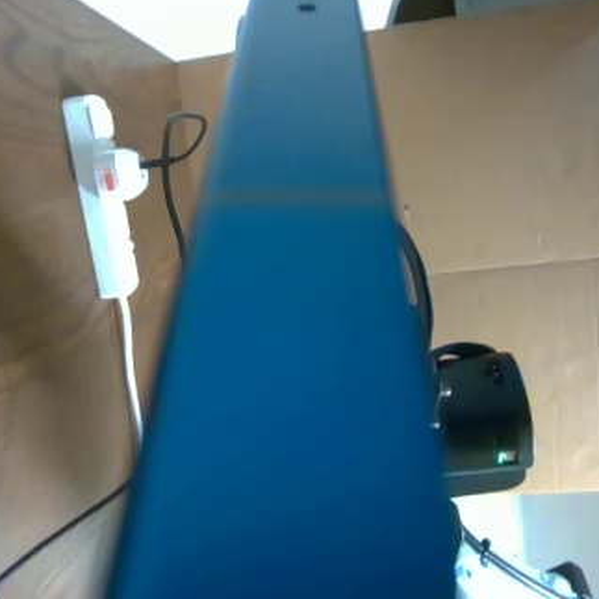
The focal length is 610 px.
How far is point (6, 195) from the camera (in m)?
0.474
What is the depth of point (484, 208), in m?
0.969
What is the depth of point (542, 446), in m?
1.023
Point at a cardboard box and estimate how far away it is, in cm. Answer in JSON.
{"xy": [522, 89], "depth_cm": 92.8}
